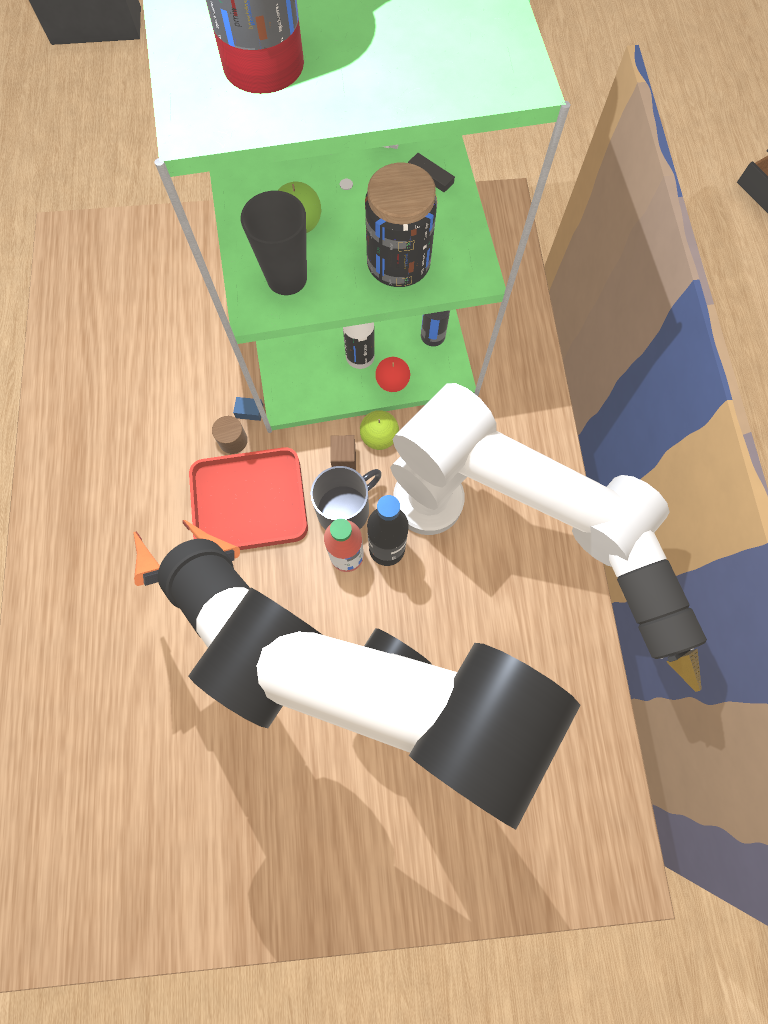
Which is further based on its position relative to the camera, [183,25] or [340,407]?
[340,407]

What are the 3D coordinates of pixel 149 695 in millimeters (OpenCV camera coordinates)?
(-362, 283, 954)

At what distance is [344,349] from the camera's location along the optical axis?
111.4 centimetres

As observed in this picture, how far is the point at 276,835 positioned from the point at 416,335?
2.786 feet

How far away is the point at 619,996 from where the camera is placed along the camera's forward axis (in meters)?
1.43

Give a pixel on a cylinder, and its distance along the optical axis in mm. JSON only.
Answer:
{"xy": [229, 434], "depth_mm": 1031}

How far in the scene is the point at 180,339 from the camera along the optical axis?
113.8cm

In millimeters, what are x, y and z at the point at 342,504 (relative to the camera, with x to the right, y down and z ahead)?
(-70, -13, 1042)

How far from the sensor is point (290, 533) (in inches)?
40.45

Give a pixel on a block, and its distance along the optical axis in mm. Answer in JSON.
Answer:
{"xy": [435, 170], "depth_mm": 872}

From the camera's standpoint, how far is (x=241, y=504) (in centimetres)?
104.2

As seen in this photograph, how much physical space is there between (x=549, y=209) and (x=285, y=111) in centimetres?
177.4

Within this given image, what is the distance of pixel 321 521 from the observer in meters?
1.00

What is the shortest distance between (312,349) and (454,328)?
261 millimetres

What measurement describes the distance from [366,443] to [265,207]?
40.3 centimetres

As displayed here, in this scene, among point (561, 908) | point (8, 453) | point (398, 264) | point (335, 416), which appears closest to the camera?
point (398, 264)

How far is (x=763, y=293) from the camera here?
78.19 inches

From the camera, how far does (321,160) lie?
0.89 meters

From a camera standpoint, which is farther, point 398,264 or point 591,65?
point 591,65
